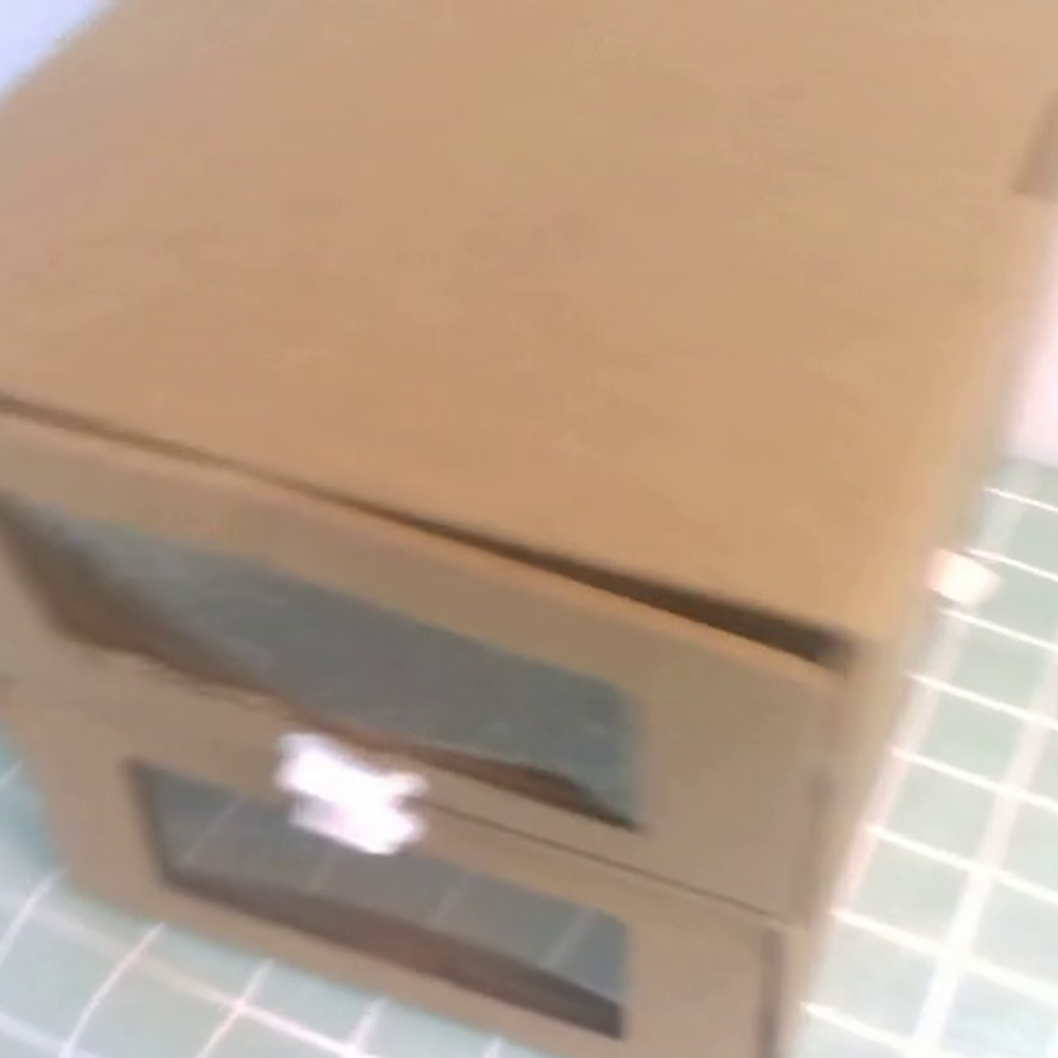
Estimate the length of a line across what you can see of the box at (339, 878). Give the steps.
Physical size ≈ 28.0 cm
Edge pixels: (30, 773), (785, 1029)
Size in the image = √((785 - 30)² + (1029 - 773)²) = 797 px
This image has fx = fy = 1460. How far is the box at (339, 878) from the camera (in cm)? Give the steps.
Distance from the camera = focal length × physical size / size in the image = 1460 × 28.0 / 797 = 51.3 cm
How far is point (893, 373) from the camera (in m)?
0.377
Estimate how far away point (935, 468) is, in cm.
35.9
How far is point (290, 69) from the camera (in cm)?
46.2
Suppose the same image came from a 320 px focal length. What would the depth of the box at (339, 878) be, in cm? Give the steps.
Distance from the camera = focal length × physical size / size in the image = 320 × 28.0 / 797 = 11.2 cm
